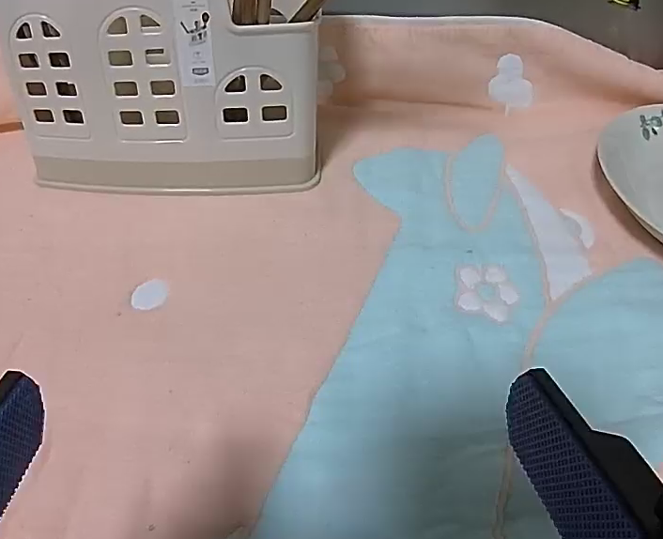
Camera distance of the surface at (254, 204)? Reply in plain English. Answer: Roughly 13.5 in.
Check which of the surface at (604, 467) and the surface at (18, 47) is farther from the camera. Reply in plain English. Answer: The surface at (18, 47), I'd say.
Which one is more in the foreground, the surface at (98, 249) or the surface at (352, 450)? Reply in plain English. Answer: The surface at (352, 450), by the look of it.
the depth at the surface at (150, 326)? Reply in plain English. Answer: The surface at (150, 326) sits about 10.6 in away.
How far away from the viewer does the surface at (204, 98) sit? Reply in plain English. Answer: Around 11.9 in.
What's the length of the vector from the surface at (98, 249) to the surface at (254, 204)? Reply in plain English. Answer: roughly 3.8 in
